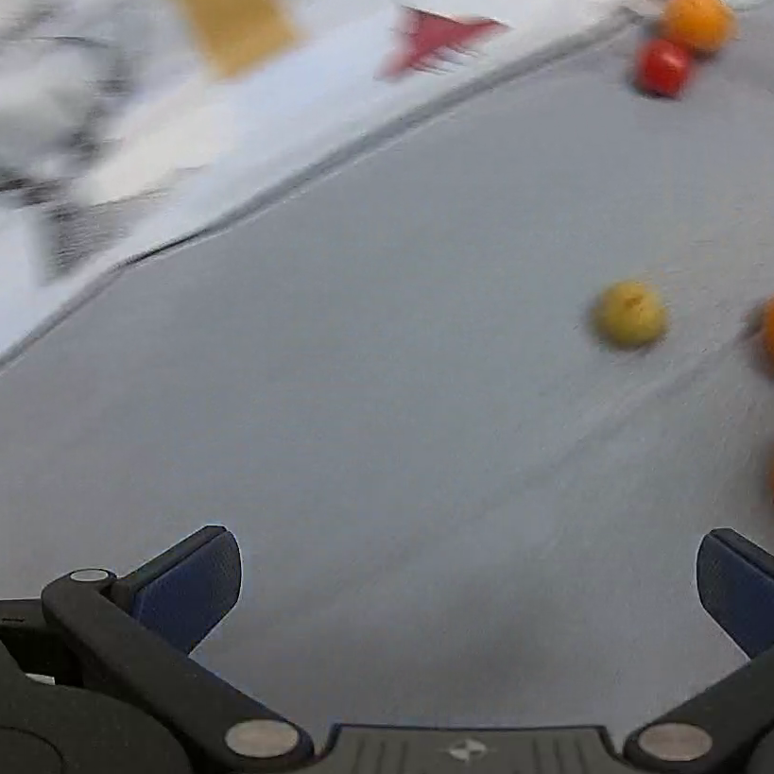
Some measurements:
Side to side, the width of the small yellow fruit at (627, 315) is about 2.9 centimeters.
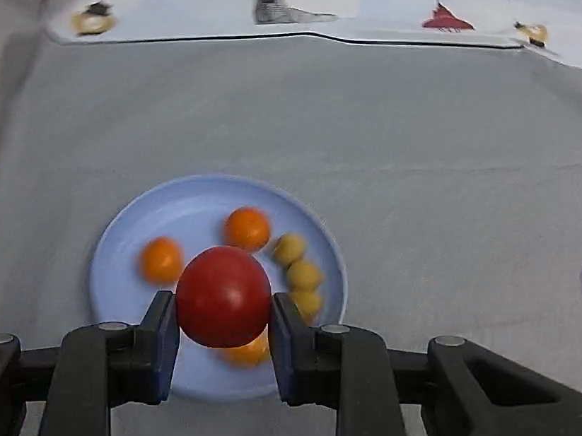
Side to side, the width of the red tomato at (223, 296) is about 2.6 centimeters.
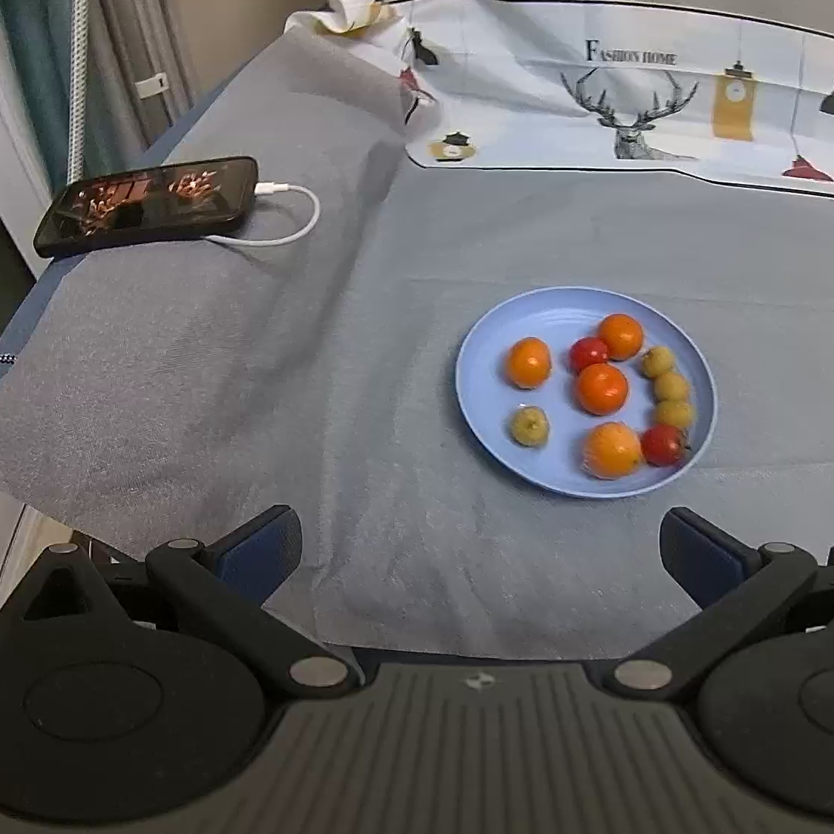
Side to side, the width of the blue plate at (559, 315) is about 19.4 centimeters.
